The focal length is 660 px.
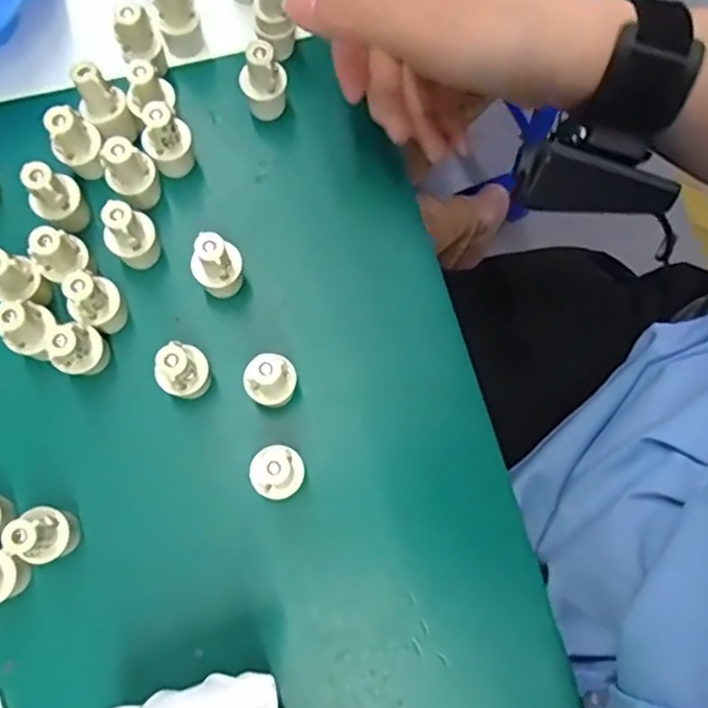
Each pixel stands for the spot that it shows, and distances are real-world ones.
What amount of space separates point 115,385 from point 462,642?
208 mm

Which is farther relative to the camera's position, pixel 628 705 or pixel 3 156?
pixel 3 156

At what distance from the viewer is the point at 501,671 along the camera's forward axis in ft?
0.99

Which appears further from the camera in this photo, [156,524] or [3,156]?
[3,156]

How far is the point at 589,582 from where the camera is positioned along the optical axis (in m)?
0.33

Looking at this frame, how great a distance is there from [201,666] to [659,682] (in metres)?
0.19

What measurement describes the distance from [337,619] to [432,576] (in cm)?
4.8

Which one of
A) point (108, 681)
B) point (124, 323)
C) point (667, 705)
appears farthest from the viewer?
point (124, 323)

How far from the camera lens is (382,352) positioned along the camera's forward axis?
13.00 inches

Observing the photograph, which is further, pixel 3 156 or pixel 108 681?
pixel 3 156

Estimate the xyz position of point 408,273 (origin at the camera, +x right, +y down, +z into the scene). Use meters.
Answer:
(0.028, -0.041, 0.338)

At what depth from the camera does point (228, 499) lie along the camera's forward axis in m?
0.31

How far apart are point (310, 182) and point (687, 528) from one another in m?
0.24

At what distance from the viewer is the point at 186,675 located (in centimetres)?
29.0

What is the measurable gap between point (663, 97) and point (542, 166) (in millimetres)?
53

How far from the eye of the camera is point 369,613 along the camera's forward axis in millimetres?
301

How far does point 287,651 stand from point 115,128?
0.27 metres

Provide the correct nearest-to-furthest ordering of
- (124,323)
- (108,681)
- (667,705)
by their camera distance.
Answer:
1. (667,705)
2. (108,681)
3. (124,323)

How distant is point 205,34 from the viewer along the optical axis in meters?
0.37

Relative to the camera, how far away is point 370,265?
34.0 centimetres

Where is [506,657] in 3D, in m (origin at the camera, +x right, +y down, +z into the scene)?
(0.071, 0.141, 0.301)

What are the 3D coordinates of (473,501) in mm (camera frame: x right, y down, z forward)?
(58, 72, 315)

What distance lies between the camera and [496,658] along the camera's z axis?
0.989 ft
